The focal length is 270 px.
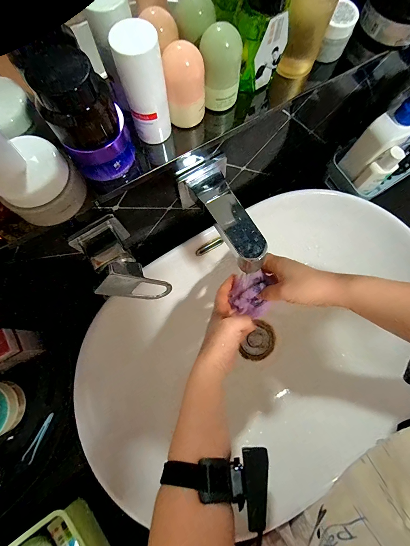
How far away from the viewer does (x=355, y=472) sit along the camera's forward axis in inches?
12.04

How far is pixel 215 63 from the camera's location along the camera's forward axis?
23.5 centimetres

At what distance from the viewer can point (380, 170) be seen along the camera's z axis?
430 millimetres

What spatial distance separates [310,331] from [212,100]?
42.9 centimetres

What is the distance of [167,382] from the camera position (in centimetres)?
48.0

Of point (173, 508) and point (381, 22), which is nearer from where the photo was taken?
point (173, 508)

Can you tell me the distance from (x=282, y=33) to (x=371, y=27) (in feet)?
0.444

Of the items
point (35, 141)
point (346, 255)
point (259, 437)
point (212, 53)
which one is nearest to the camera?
point (35, 141)

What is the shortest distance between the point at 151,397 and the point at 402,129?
1.884 feet

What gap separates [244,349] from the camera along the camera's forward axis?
537mm

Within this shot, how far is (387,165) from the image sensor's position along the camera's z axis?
0.433 metres

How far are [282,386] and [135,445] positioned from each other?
274mm

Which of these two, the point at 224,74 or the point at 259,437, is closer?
the point at 224,74

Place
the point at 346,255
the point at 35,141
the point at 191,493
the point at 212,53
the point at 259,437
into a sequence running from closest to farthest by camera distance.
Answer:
the point at 35,141
the point at 212,53
the point at 191,493
the point at 259,437
the point at 346,255

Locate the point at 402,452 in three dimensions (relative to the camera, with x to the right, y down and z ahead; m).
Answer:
(0.215, 0.195, 0.295)

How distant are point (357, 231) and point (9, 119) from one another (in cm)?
52.1

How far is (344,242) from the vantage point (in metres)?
0.512

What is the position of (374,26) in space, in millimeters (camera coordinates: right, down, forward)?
(180, -263, 288)

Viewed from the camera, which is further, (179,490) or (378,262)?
(378,262)

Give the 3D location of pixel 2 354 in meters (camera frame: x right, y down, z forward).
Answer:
(-0.280, 0.113, 0.375)

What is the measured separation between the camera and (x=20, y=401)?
0.426m

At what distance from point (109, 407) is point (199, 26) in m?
0.471

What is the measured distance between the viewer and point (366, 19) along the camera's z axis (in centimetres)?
28.9
